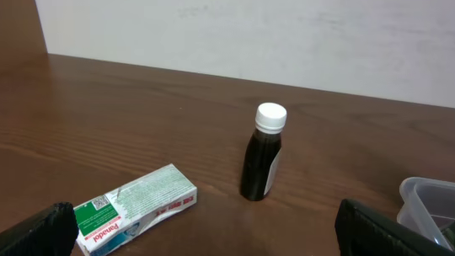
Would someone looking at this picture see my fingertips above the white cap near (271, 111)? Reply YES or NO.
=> NO
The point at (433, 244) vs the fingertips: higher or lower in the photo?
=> lower
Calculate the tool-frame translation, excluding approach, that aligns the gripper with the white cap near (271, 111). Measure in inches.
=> right by 2.8 in and down by 1.7 in
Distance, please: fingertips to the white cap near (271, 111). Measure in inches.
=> approx. 7.7 in
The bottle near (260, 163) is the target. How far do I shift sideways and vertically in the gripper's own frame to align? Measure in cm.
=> right by 6.5 cm and down by 10.0 cm
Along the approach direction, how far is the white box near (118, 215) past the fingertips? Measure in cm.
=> approx. 11.8 cm
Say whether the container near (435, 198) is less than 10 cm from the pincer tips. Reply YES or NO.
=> NO
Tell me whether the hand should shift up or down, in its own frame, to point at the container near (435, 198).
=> down
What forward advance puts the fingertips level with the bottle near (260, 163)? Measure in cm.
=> approx. 17.0 cm
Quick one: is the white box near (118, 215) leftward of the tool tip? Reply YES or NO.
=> YES
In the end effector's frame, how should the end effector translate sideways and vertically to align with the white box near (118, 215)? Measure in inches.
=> left by 3.0 in and down by 4.8 in
